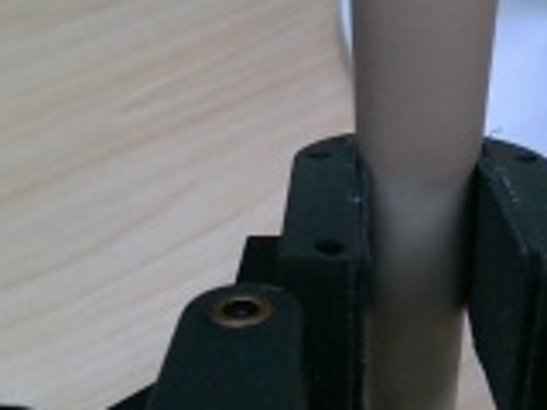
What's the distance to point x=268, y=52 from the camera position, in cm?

31.7cm

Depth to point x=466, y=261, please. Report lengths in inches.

4.2in

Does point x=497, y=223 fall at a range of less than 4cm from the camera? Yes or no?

No

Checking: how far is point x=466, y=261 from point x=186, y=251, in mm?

167mm

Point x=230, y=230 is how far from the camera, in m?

0.266m

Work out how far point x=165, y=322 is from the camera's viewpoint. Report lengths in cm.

24.7cm

